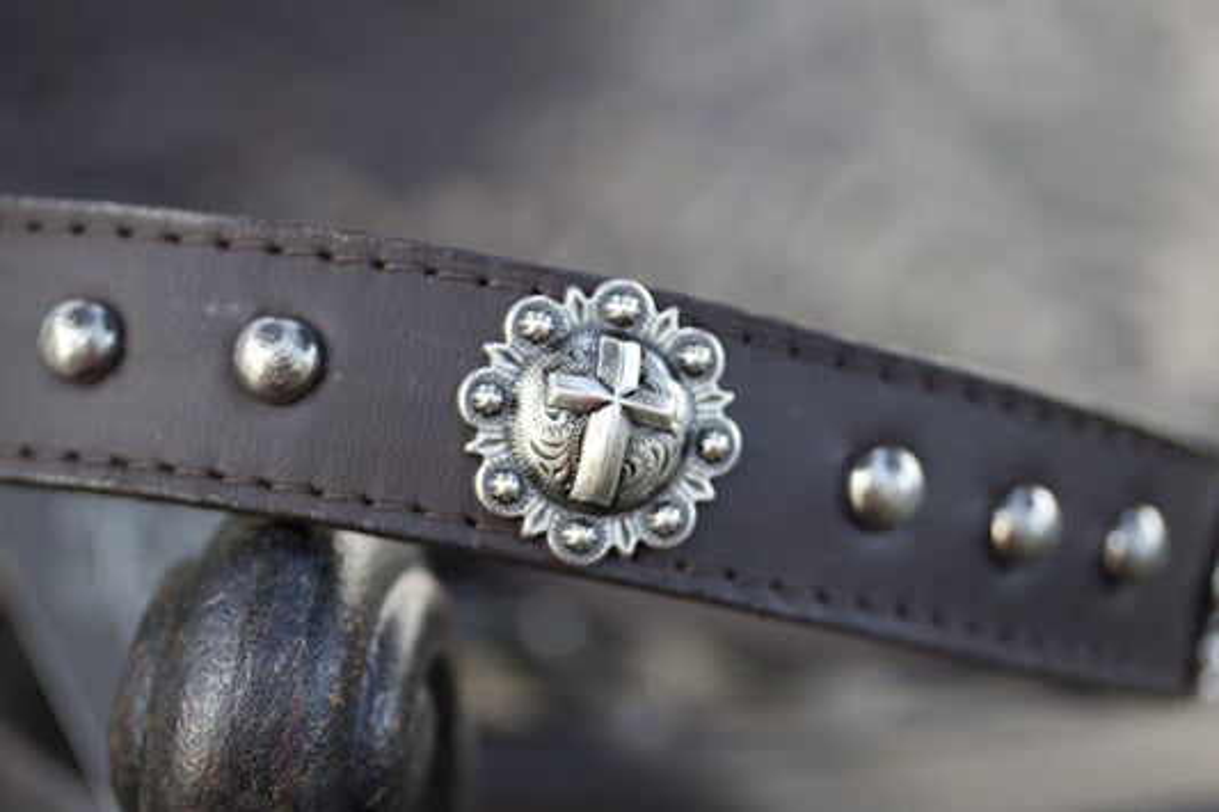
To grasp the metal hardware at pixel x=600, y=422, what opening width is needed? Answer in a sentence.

From the image, the width of the metal hardware at pixel x=600, y=422 is estimated at 2.9 centimeters.

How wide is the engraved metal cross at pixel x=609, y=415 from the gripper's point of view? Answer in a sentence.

The engraved metal cross at pixel x=609, y=415 has a width of 1.5 centimeters.

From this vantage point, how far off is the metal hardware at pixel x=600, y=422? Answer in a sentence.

The depth at the metal hardware at pixel x=600, y=422 is 18.3 centimeters.

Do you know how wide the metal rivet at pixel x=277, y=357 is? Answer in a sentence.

To fit around the metal rivet at pixel x=277, y=357, the fingers should spread 1.0 centimeters.

